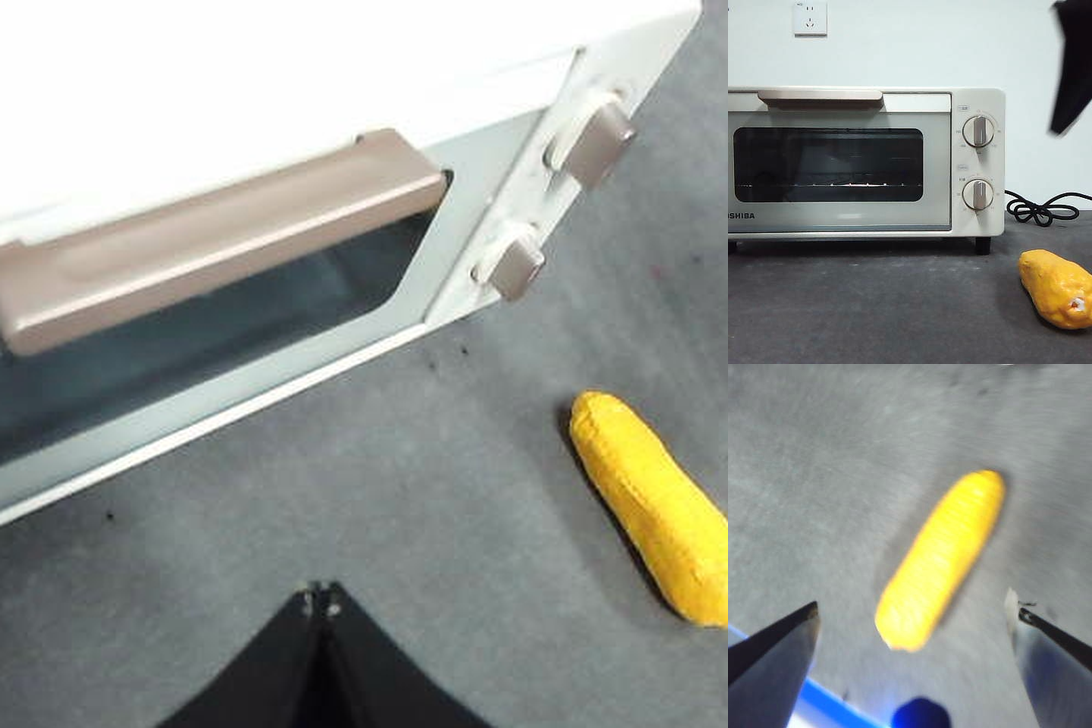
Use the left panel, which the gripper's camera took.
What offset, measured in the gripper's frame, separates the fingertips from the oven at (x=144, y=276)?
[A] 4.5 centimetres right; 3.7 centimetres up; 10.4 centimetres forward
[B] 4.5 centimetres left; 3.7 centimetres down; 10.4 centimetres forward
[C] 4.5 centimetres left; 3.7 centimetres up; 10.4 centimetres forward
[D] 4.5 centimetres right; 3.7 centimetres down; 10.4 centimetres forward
C
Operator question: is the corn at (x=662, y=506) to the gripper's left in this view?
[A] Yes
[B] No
B
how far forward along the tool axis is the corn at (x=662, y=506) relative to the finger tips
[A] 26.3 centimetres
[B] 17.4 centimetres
A
